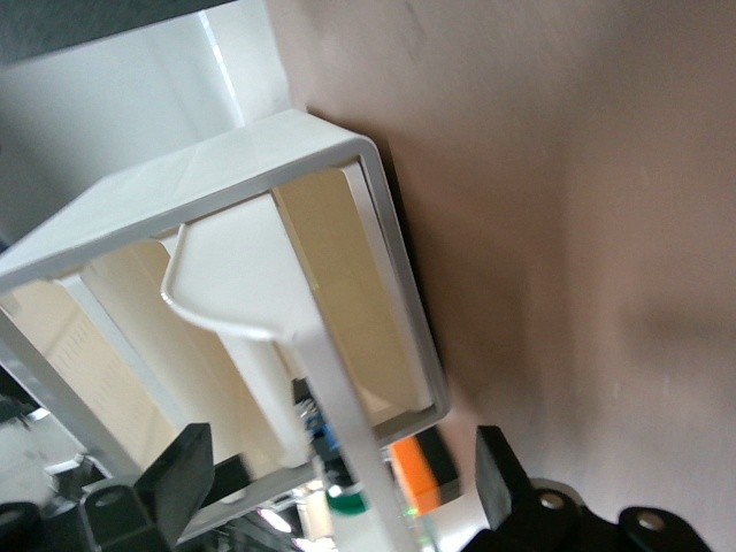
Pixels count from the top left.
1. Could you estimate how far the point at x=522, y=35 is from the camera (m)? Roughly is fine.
0.13
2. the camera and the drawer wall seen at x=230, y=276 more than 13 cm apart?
Yes.
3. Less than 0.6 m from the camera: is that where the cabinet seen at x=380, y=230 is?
Yes.
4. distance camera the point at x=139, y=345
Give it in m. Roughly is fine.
0.33
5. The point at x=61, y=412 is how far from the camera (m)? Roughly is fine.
0.33
